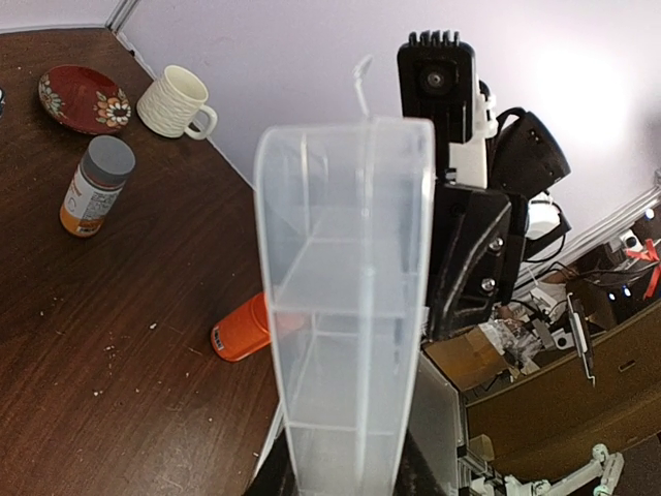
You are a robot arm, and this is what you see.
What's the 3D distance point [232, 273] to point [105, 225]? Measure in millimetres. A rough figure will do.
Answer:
193 mm
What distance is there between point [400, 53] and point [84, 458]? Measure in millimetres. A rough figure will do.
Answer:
367 mm
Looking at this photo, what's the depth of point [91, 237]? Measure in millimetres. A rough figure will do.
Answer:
322 mm
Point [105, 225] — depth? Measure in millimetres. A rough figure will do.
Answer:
345 mm
